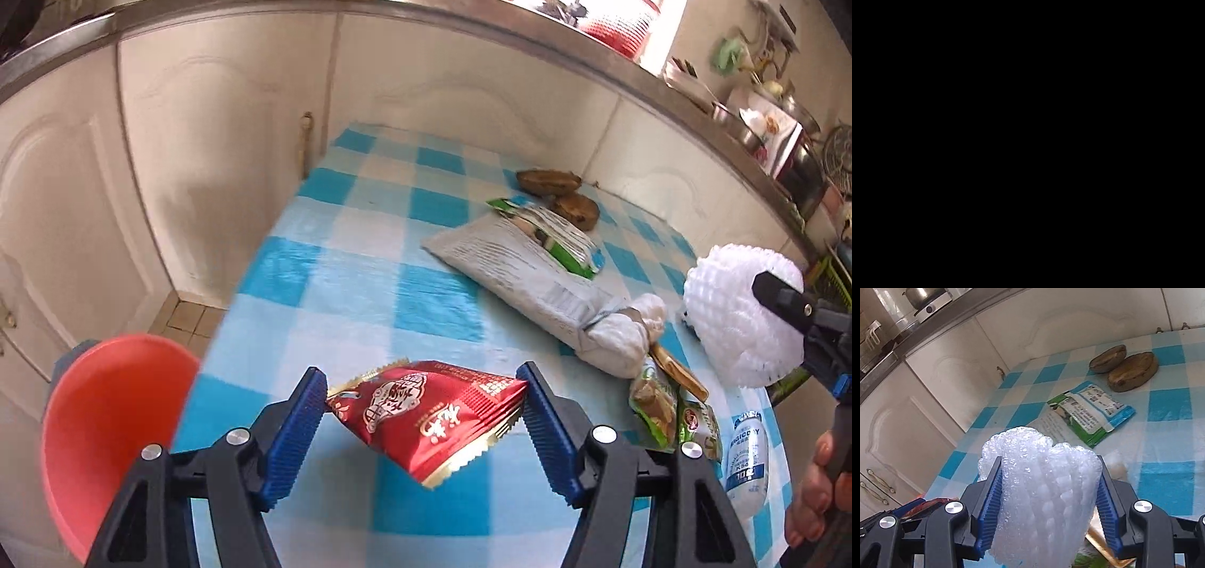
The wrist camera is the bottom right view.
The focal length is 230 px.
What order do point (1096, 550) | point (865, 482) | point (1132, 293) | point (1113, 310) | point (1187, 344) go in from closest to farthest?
point (1096, 550)
point (1187, 344)
point (1132, 293)
point (1113, 310)
point (865, 482)

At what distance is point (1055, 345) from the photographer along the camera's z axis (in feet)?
1.580

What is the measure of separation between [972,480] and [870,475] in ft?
1.834

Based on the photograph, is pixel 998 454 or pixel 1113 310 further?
pixel 1113 310

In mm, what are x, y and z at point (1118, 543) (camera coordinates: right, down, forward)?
(26, 37, 64)

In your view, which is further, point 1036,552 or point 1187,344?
point 1187,344

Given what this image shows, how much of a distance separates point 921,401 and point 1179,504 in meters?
0.865

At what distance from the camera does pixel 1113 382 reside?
1.005ft

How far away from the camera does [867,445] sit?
25.08 inches

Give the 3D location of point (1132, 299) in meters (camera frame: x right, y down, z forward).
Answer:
(0.173, -0.224, 0.338)

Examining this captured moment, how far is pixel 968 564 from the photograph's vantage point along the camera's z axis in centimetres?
22.8

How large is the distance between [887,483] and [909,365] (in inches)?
16.97

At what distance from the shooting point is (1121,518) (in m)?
0.072

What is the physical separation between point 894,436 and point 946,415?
0.247m

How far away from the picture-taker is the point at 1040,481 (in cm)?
10.6

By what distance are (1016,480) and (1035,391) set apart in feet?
1.077

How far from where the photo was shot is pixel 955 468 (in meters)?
0.372

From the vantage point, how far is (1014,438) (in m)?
0.124

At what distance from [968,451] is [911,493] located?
0.541m

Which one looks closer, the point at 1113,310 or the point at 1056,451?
the point at 1056,451

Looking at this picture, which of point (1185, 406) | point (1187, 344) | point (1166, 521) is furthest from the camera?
point (1187, 344)

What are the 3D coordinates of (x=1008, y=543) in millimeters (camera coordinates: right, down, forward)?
(-13, 58, 107)

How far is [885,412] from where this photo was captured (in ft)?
2.276
